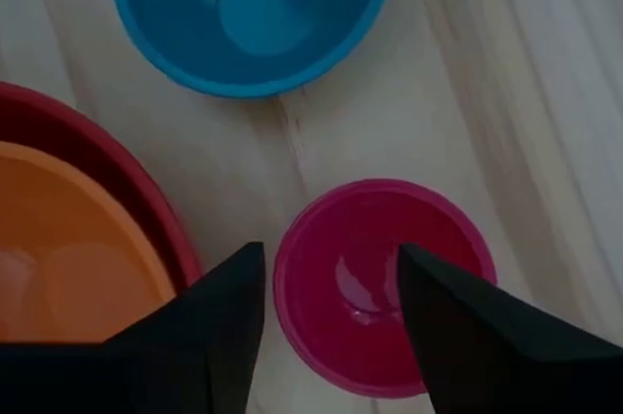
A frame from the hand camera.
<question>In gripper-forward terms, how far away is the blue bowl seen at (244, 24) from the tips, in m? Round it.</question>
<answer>Around 0.19 metres.</answer>
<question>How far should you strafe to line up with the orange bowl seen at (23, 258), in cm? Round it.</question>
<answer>18 centimetres left.</answer>
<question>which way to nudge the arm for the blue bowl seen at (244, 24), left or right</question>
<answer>Left.</answer>
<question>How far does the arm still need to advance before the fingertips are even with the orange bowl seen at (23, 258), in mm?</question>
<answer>Around 127 millimetres.</answer>
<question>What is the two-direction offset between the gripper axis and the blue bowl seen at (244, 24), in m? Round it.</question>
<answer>0.04 metres left, 0.06 metres up.</answer>
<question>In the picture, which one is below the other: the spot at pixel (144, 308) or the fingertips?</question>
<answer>The spot at pixel (144, 308).</answer>
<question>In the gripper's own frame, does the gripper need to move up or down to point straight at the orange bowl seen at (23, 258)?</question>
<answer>Down.</answer>
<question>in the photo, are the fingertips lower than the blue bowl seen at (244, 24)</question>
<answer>Yes.</answer>
